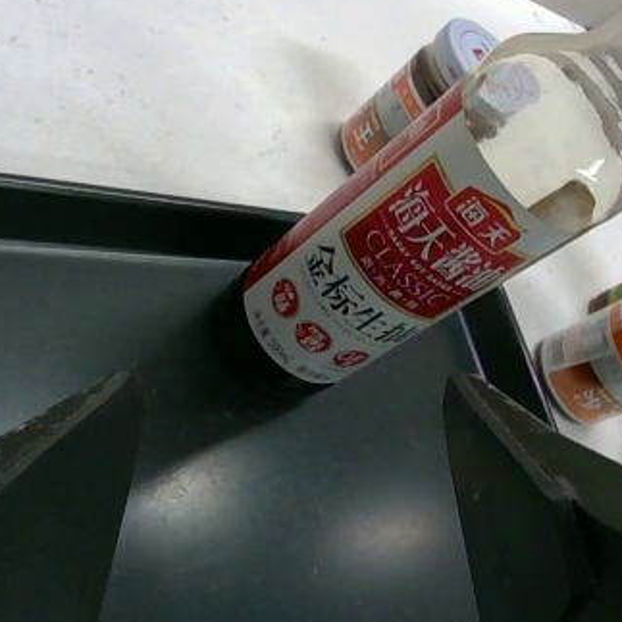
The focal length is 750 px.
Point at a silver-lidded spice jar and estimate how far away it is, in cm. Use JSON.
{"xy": [463, 45], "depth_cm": 38.7}
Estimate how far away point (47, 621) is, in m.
0.102
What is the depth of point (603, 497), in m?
0.082
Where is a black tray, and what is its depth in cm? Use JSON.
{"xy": [291, 615], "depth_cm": 29.0}
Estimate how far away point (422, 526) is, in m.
0.351
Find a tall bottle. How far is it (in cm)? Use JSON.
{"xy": [530, 153], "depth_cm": 22.2}
